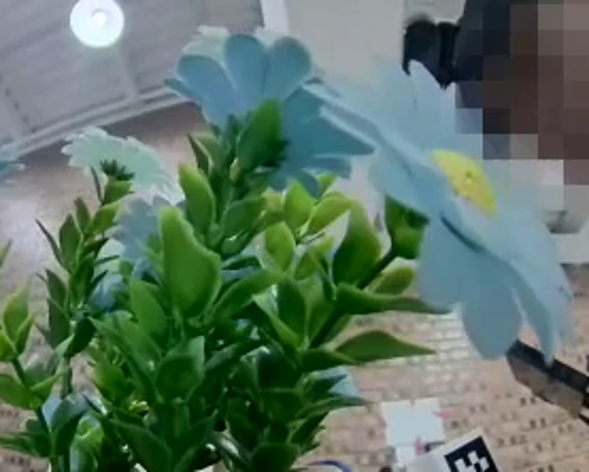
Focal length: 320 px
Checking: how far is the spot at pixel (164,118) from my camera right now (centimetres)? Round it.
Maybe 386 centimetres.
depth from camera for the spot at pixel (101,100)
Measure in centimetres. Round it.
Its depth is about 425 centimetres.
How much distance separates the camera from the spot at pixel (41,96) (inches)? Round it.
Maybe 153 inches.
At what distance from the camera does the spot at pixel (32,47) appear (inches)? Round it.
Looks like 134 inches.
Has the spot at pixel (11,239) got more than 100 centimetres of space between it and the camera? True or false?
true
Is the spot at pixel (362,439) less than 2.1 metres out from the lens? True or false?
true
